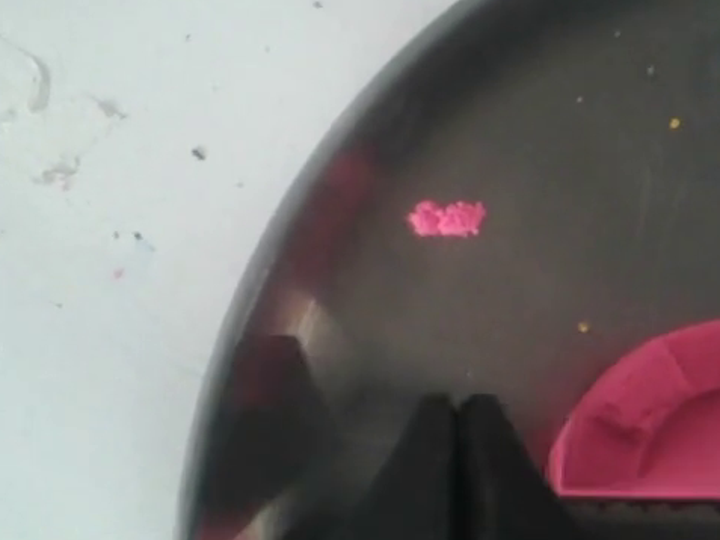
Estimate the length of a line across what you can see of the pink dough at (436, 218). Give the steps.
True size ≈ 1.4 cm
Edge pixels: (408, 218), (482, 218)
Size in the image = 482 - 408 = 74 px
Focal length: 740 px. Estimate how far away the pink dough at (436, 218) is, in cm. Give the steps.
Distance from the camera = focal length · true size / size in the image = 740 · 1.4 / 74 = 14.0 cm
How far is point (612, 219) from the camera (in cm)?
14.7
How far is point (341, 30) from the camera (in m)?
0.153
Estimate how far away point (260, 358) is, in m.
0.136
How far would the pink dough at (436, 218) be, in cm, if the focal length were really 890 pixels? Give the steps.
Distance from the camera = focal length · true size / size in the image = 890 · 1.4 / 74 = 16.8 cm
